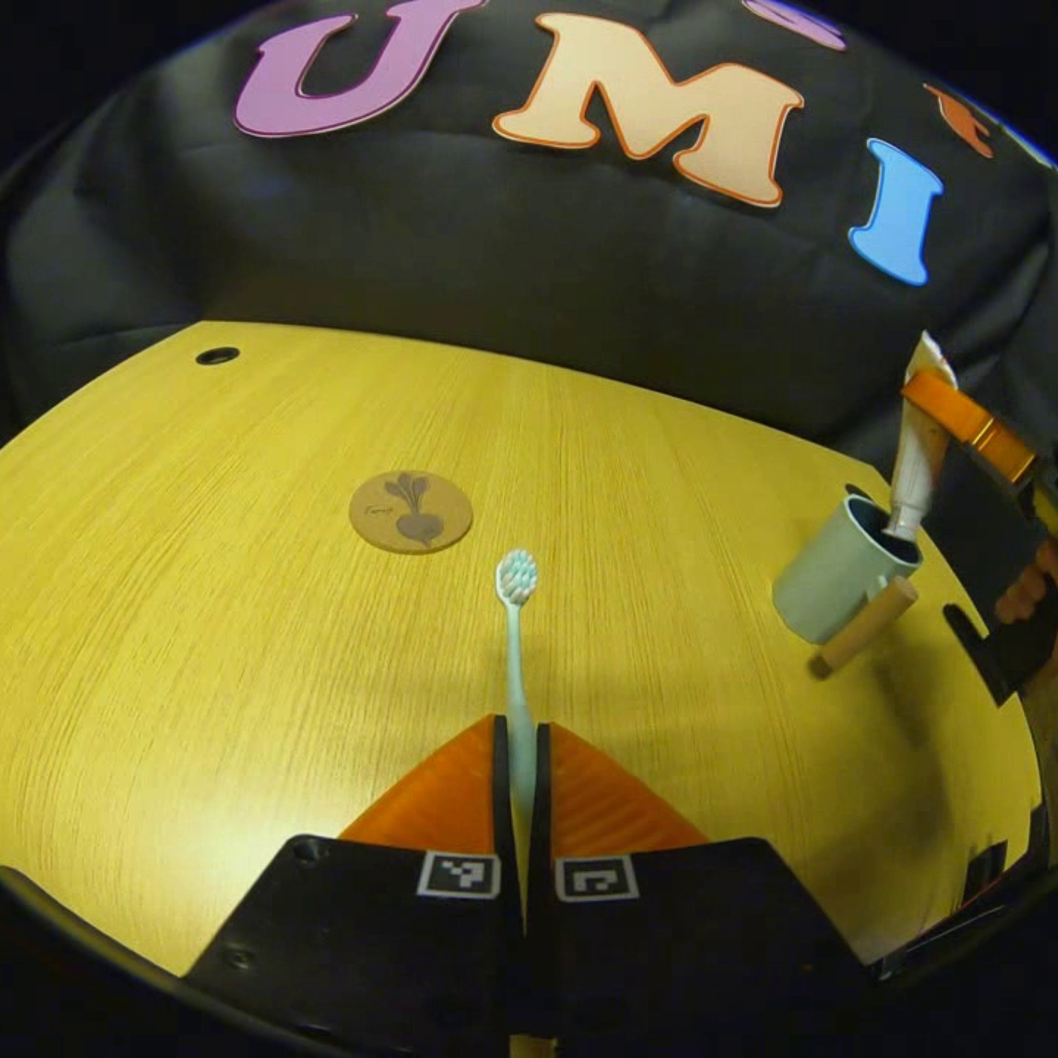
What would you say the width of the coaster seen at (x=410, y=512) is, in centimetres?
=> 8.4 cm
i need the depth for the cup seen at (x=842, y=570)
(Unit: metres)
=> 0.258 m
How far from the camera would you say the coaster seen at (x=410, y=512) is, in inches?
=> 12.1 in
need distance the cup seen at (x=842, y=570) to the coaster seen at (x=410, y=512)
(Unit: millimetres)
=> 291 mm
